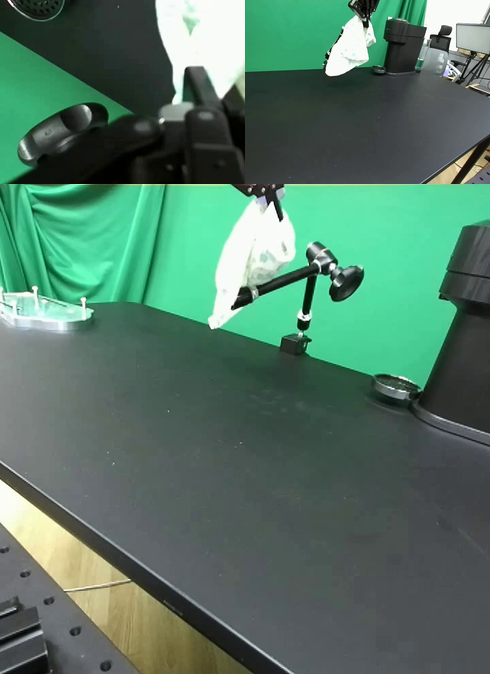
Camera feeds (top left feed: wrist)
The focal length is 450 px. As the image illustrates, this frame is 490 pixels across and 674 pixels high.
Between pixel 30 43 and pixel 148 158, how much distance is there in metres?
0.488

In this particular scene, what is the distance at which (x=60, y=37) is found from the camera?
1.816 feet

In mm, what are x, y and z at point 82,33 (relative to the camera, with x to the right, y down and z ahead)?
(-47, -70, 533)

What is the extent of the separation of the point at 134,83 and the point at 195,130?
0.419 metres

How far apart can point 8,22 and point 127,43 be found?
0.559 ft

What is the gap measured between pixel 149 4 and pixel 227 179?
391mm

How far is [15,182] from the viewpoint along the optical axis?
100 mm

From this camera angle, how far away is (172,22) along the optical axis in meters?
0.189

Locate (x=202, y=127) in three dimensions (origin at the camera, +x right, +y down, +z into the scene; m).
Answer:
(0.021, 0.009, 0.123)

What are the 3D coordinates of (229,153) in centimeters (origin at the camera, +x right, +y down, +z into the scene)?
(2.4, 1.4, 10.3)

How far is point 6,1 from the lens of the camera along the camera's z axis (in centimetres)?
56.2

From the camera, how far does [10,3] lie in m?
0.514

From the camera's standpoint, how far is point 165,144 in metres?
0.125

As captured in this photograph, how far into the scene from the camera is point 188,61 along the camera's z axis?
18.9 centimetres

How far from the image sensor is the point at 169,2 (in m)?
0.188

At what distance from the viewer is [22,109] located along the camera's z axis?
0.758 m
